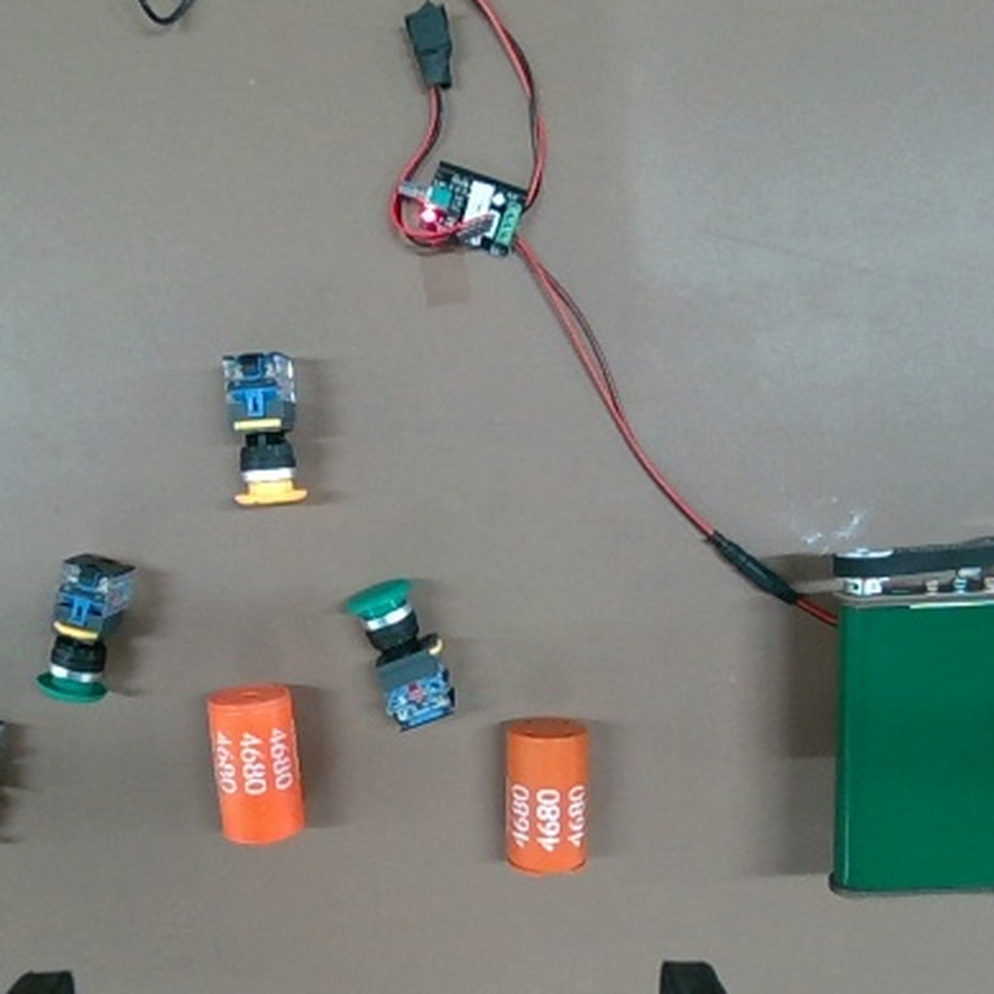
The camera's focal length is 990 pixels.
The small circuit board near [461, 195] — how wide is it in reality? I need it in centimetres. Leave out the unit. 3
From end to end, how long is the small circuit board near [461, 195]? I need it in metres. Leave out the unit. 0.05
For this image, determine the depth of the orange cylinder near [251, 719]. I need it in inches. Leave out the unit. 21
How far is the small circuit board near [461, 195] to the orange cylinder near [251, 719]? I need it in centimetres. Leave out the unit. 30
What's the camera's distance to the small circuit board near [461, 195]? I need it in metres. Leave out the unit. 0.51
